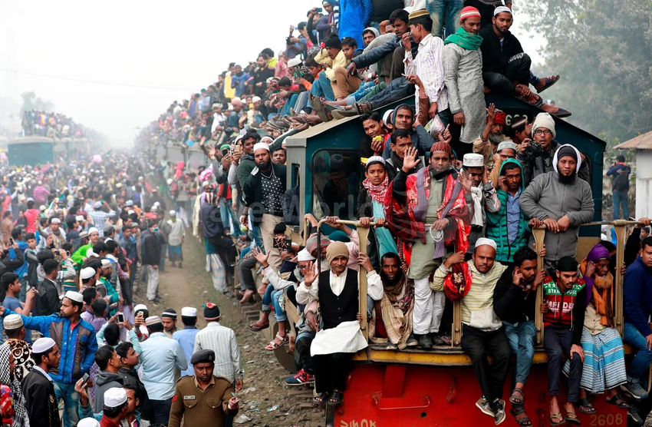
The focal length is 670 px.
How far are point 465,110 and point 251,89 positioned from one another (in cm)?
1347

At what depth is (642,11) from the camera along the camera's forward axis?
24.7m

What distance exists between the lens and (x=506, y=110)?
7566 mm

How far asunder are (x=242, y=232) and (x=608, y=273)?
8558 mm

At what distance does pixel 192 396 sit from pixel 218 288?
9.89 m

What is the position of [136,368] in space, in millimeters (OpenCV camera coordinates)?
(-2014, 1640, 7141)

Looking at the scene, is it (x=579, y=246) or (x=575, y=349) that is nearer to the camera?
(x=575, y=349)

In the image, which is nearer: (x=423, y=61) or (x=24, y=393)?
(x=24, y=393)

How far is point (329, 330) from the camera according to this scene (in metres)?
5.88

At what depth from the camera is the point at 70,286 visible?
10.0 meters

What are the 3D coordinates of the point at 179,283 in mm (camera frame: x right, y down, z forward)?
(-3812, 1802, 17469)

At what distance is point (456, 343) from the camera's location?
227 inches

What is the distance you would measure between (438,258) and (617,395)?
77.1 inches

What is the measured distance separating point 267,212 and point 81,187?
20523 mm

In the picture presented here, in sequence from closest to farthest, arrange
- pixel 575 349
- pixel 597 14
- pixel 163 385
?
pixel 575 349 → pixel 163 385 → pixel 597 14

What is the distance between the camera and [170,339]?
7062 mm

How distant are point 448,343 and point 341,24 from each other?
7.00 m

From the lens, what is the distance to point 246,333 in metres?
12.2

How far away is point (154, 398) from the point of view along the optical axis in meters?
6.88

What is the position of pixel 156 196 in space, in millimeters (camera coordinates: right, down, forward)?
(-7545, -732, 29891)

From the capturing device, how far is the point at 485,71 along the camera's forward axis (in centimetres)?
750

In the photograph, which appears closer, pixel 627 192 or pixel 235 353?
pixel 235 353

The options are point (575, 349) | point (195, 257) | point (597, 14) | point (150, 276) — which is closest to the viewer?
point (575, 349)
